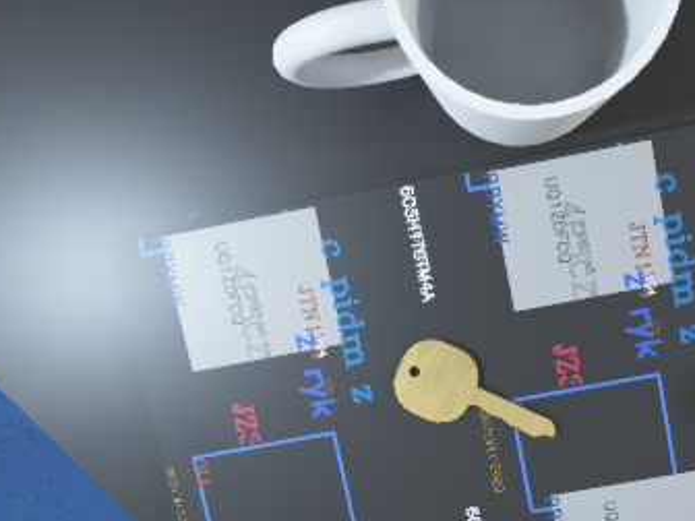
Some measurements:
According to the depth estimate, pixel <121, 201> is 30 centimeters from the camera.
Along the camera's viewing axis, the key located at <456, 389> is 27 centimeters out.
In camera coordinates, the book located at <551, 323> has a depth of 26 centimeters.
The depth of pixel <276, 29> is 28 centimeters.
